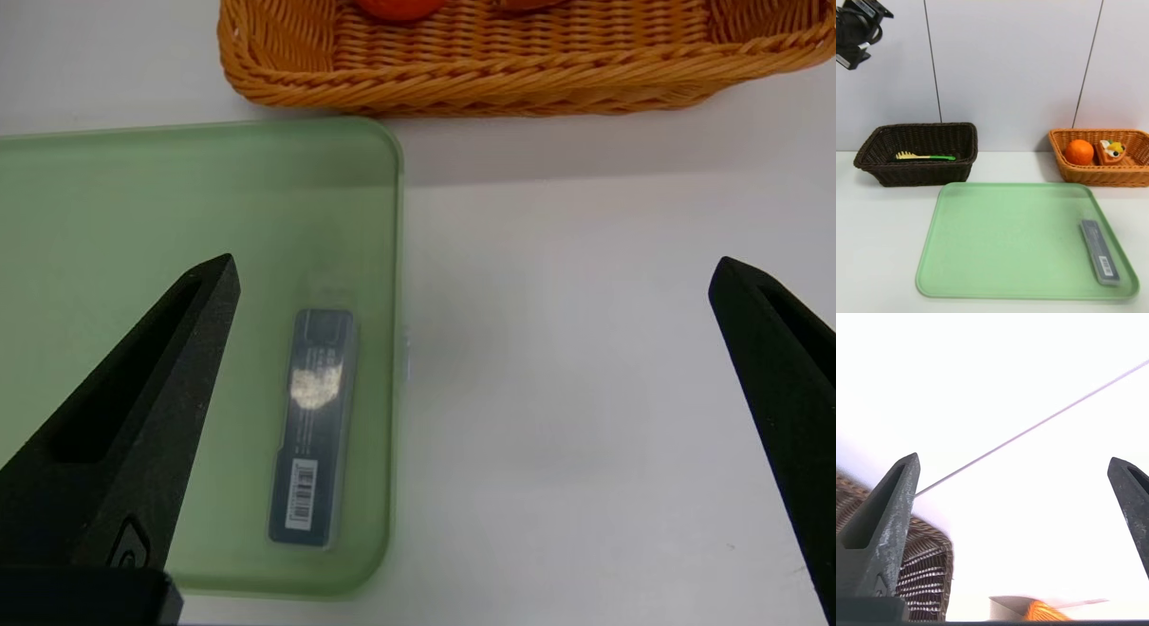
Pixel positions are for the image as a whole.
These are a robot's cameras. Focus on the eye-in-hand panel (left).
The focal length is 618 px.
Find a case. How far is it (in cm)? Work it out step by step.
Position in the image: (315, 425)
Edge pixels: (301, 543), (329, 309)
Apparent size = √((329 - 301)² + (543 - 309)²) = 236 px
True size ≈ 12.1 cm
Depth = focal length × true size / apparent size = 618 × 12.1 / 236 = 31.7 cm
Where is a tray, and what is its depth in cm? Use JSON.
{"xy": [43, 271], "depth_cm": 38.0}
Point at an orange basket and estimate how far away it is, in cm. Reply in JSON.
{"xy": [471, 77], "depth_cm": 28.4}
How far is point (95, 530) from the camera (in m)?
0.065
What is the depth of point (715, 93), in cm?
35.4
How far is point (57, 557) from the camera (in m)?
0.060
